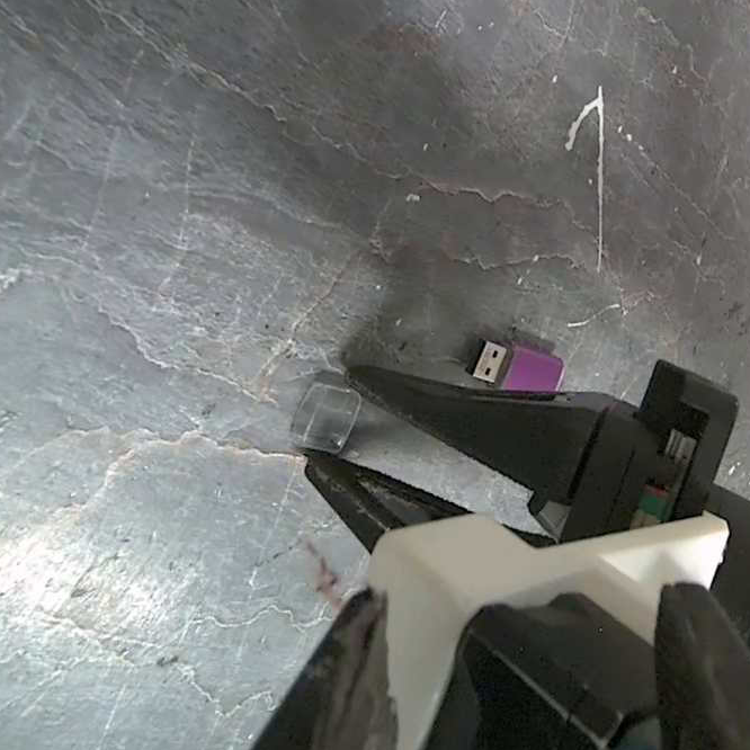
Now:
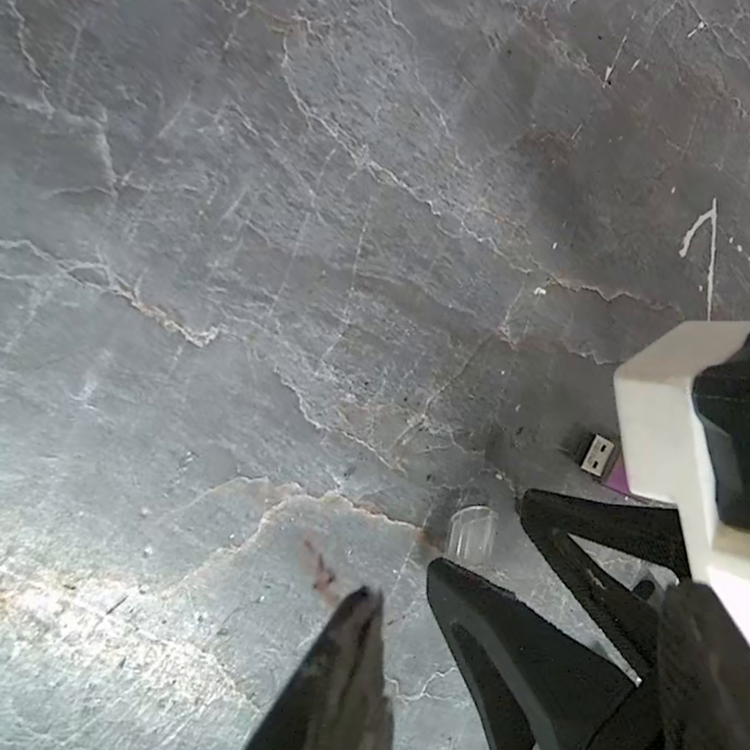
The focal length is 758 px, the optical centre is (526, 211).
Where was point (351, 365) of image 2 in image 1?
[196, 295]
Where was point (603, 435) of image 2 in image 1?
[494, 340]
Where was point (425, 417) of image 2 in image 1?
[292, 343]
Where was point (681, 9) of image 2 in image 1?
out of view
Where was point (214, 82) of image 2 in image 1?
out of view
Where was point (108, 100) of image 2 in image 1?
out of view
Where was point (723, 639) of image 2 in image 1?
on the gripper
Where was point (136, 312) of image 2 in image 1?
out of view
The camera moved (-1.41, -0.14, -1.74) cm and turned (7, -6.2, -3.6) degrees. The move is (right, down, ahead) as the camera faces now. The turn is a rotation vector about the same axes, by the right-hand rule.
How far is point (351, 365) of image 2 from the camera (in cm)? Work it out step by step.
Same point in image 1: (196, 295)
Lens distortion: small, but non-square pixels can throw off triangulation
Estimated depth ≈ 20.4 cm
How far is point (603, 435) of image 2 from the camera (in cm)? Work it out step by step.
Same point in image 1: (494, 340)
Lens distortion: small, but non-square pixels can throw off triangulation
Estimated depth ≈ 27.5 cm
